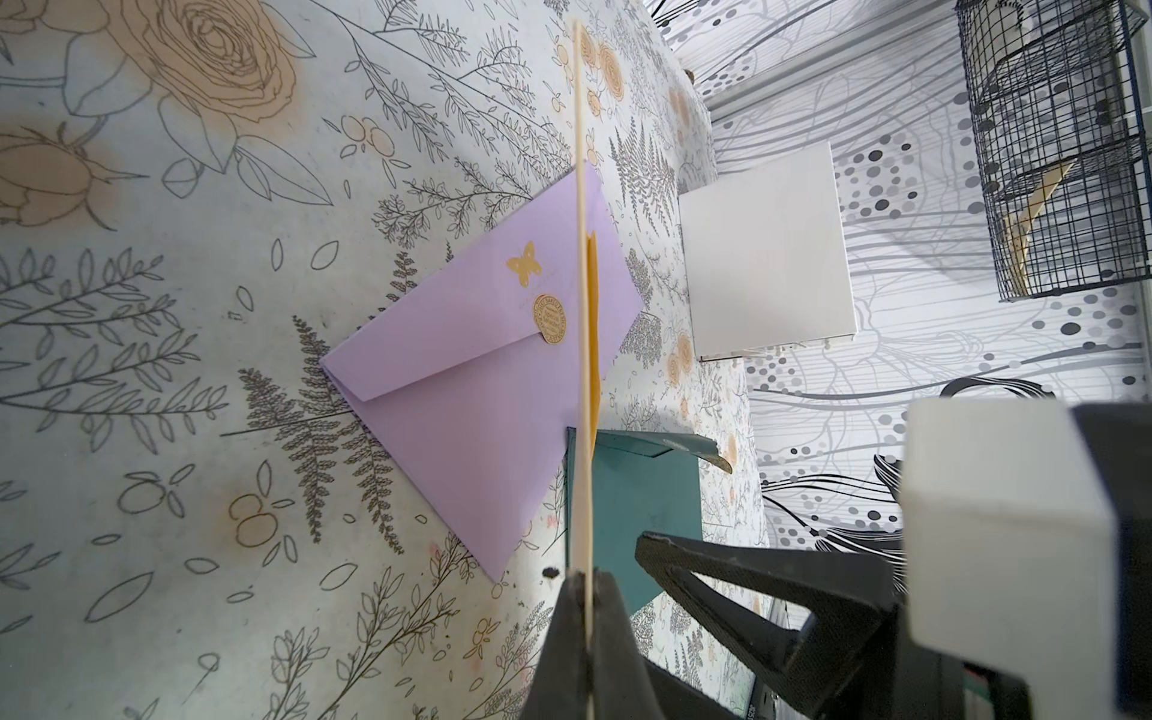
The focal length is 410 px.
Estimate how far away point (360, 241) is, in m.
0.138
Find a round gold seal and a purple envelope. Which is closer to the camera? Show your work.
Round gold seal: pixel (549, 318), depth ≈ 22.3 cm
Purple envelope: pixel (450, 376), depth ≈ 16.4 cm
Compare the depths: 16.4 < 22.3
Answer: purple envelope
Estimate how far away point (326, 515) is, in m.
0.120
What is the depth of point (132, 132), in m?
0.095
